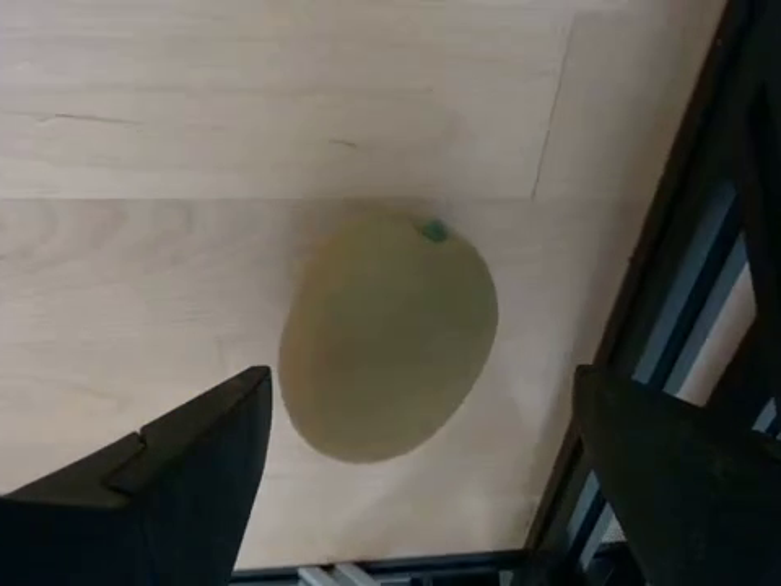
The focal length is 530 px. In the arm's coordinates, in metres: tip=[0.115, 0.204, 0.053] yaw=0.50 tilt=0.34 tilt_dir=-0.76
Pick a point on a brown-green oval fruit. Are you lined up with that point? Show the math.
Brown-green oval fruit: pixel (391, 326)
Spot straight below the gripper: (404, 321)
Gap right in the picture ≈ -0.003 m
Gap up in the picture ≈ -0.002 m
Picture right, in the arm's axes = (cos(yaw), sin(yaw)) = (cos(0.50), sin(0.50)) = (0.878, 0.479)
Picture up, in the arm's axes = (-sin(yaw), cos(yaw)) = (-0.479, 0.878)
Move = gap right × picture right + gap up × picture up = -0.003 × (0.878, 0.479) + (-0.002) × (-0.479, 0.878) = (-0.002, -0.003) m
Target = tip + move = (0.115, 0.204) + (-0.002, -0.003) = (0.113, 0.201) m
Distance to move = √((-0.002)² + (-0.003)²) = 0.004 m
Lined up (within 0.02 m)? 0.004 < 0.02, so yes
